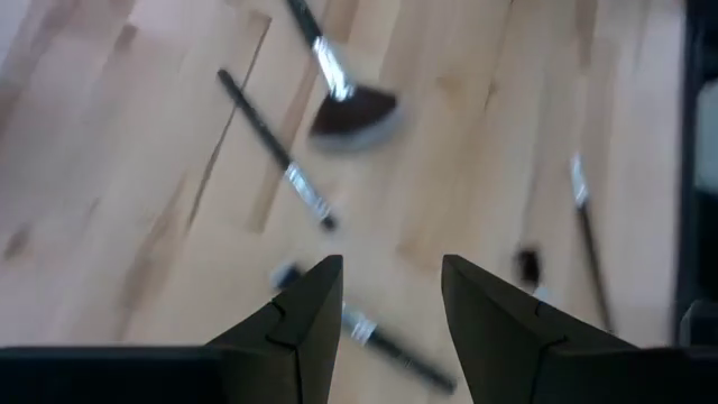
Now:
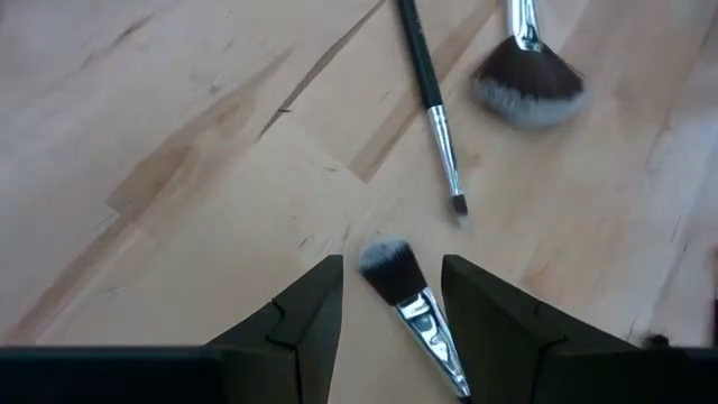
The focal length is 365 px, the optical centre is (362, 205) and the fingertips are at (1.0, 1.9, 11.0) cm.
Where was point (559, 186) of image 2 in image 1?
[408, 176]
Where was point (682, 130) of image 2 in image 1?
[503, 90]
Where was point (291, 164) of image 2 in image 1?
[210, 242]
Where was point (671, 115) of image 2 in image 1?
[494, 78]
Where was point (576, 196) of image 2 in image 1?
[425, 178]
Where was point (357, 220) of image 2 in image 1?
[262, 259]
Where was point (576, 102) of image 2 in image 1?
[393, 116]
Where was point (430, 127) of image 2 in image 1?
[292, 179]
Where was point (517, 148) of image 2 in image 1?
[365, 164]
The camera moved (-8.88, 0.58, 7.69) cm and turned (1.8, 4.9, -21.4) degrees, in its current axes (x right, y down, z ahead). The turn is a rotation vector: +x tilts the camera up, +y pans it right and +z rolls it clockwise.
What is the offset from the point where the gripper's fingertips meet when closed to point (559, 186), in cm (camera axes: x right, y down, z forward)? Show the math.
Same point in image 1: (408, 176)
Lens distortion: small
Without the rotation = (408, 176) rotated by (-1.8, -4.9, 21.4) degrees = (382, 200)
Shift in x = 382 - 559 = -177 px
Pixels from centre = 382 - 362 = 20 px
Depth = (focal length * move right - pixels from centre * move ahead) / shift = (365 * (-8.88) - 20 * 7.69) / (-177) = (-3241.2 - 153.8) / (-177) = -3395 / (-177) = 19.2 cm
Right of the camera = (x - centre x) * depth / focal length = (559 - 362) * 19.2 / 365 = 10.4 cm
Down from the camera = (y - centre y) * depth / focal length = (186 - 205) * 19.2 / 365 = -1.0 cm
From the fingertips = (right, down, depth) - fingertips = (10.4, -1.0, 19.2) - (1.0, 1.9, 11.0) = (9.4, -2.9, 8.2) cm
Between the fingers? no
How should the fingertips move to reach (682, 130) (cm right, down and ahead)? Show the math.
Same point in image 1: (503, 90)
Lens distortion: small
Without the rotation = (503, 90) rotated by (-1.8, -4.9, 21.4) degrees = (497, 157)
Shift in x = 497 - 682 = -185 px
Pixels from centre = 497 - 362 = 135 px
Depth = (focal length * move right - pixels from centre * move ahead) / shift = (365 * (-8.88) - 135 * 7.69) / (-185) = (-3241.2 - 1038.15) / (-185) = -4279.35 / (-185) = 23.1 cm
Right of the camera ≈ 20.6 cm
Down from the camera ≈ -4.8 cm
From the fingertips = (right, down, depth) - fingertips = (20.6, -4.8, 23.1) - (1.0, 1.9, 11.0) = (19.6, -6.7, 12.1) cm
Between the fingers? no
